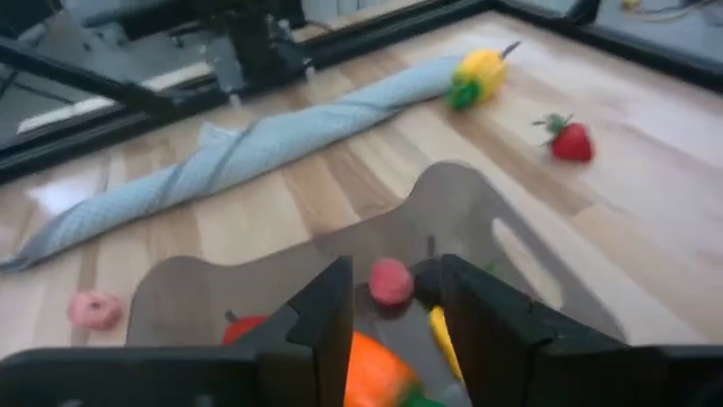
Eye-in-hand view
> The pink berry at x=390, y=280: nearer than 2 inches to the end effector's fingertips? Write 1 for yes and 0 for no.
0
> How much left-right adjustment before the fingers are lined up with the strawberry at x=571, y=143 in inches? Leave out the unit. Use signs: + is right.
+6.4
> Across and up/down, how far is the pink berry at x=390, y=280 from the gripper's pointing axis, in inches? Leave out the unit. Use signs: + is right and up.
(+0.3, -2.8)
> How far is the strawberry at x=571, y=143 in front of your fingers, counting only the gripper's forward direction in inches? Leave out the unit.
8.1
